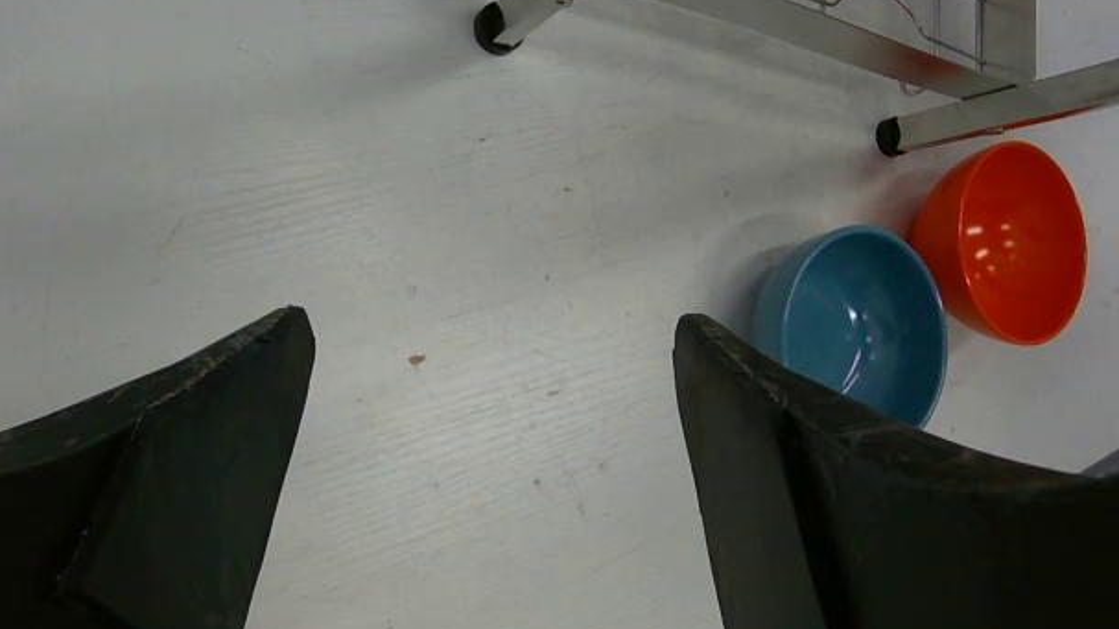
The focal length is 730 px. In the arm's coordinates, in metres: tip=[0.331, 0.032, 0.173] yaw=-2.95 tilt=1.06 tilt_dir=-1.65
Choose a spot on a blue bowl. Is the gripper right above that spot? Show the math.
Blue bowl: at (850, 316)
Where the gripper would land: (342, 330)
Offset right in the image ≈ 0.278 m
Offset up in the image ≈ 0.007 m
Image right, in the arm's axes = (cos(yaw), sin(yaw)) = (cos(-2.95), sin(-2.95)) = (-0.982, -0.190)
Image up, in the arm's axes = (-sin(yaw), cos(yaw)) = (0.190, -0.982)
Move = offset right * image right + offset up * image up = 0.278 * (-0.982, -0.190) + 0.007 * (0.190, -0.982) = (-0.272, -0.060) m
New position = tip + move = (0.331, 0.032) + (-0.272, -0.060) = (0.059, -0.028) m
Length of the move = sqrt((-0.272)^2 + (-0.060)^2) = 0.279 m
Lined up (within 0.02 m)? 0.279 >= 0.02, so no
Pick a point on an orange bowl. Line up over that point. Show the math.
Orange bowl: at (998, 233)
Where the gripper would land: (342, 330)
Offset right in the image ≈ 0.382 m
Offset up in the image ≈ 0.057 m
Image right, in the arm's axes = (cos(yaw), sin(yaw)) = (cos(-2.95), sin(-2.95)) = (-0.982, -0.190)
Image up, in the arm's axes = (-sin(yaw), cos(yaw)) = (0.190, -0.982)
Move = offset right * image right + offset up * image up = 0.382 * (-0.982, -0.190) + 0.057 * (0.190, -0.982) = (-0.364, -0.129) m
New position = tip + move = (0.331, 0.032) + (-0.364, -0.129) = (-0.033, -0.097) m
Length of the move = sqrt((-0.364)^2 + (-0.129)^2) = 0.386 m
Lined up before moving (within 0.02 m)? 0.386 >= 0.02, so no
